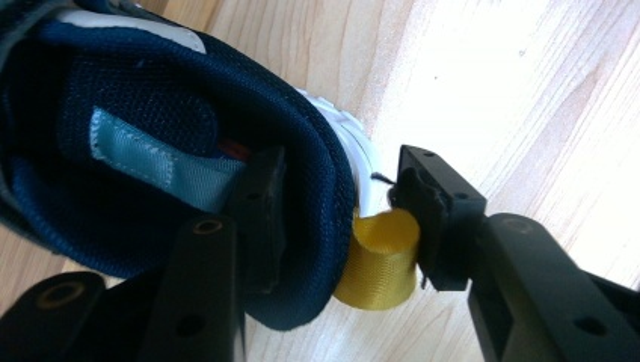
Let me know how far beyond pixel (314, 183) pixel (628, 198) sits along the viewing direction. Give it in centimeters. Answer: 7.9 cm
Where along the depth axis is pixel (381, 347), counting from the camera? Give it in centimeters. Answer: 18.9 cm
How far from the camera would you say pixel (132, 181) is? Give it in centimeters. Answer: 10.2 cm
